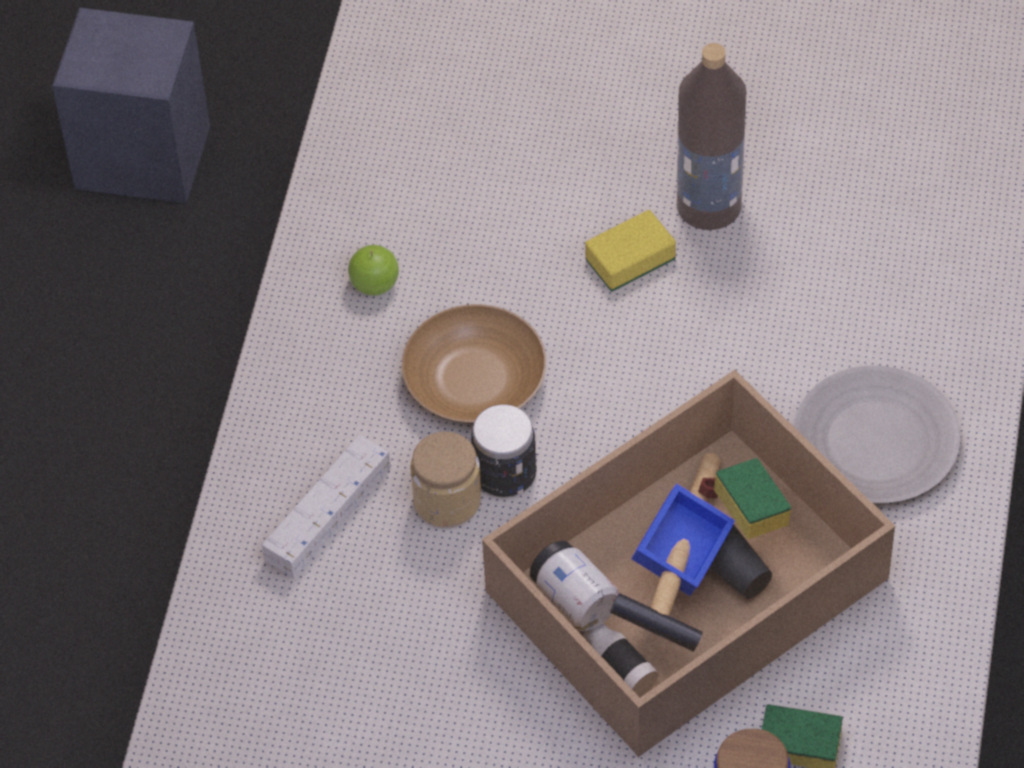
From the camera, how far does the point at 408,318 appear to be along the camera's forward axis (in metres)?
4.374

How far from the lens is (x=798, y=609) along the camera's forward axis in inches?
157.53

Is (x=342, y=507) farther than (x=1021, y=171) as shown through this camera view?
No

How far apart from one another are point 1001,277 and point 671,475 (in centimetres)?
53.9

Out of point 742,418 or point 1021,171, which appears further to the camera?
point 1021,171

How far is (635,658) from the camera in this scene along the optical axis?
4.012m

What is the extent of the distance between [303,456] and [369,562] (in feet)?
0.604

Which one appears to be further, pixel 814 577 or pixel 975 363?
pixel 975 363

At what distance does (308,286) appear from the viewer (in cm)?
440.9

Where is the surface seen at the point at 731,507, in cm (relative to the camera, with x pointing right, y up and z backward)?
(26.8, -15.1, -406.4)

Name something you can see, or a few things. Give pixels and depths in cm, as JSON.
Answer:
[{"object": "sponge", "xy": [752, 498], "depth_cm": 404.8}, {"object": "cup", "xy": [741, 565], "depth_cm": 406.8}]

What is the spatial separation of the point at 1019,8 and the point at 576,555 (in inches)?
45.24

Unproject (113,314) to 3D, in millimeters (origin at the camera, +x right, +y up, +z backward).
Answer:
(-639, 111, -5342)

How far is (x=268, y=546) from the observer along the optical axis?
162.61 inches

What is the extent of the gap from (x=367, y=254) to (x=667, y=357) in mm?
415

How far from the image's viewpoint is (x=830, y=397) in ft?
13.996

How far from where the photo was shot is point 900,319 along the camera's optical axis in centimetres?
435.0

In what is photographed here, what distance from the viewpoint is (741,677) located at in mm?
4027
